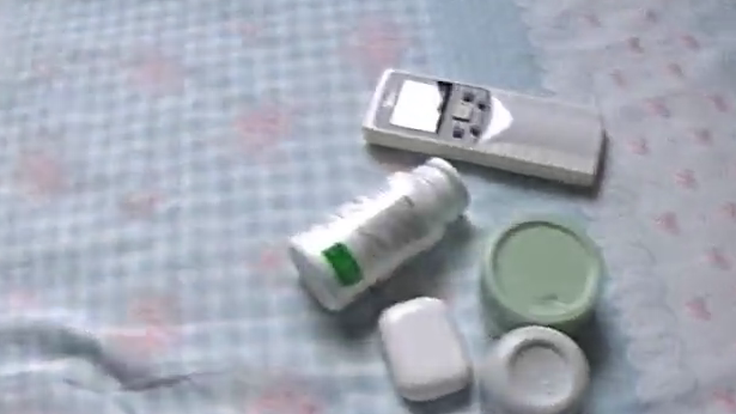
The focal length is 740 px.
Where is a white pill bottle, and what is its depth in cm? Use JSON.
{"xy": [341, 256], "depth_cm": 40.3}
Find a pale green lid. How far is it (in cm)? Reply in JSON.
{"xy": [541, 262], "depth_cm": 41.5}
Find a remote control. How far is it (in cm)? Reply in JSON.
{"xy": [427, 116], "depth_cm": 48.1}
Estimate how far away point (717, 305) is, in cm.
44.6
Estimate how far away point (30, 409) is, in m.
0.386
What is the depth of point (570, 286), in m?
0.410
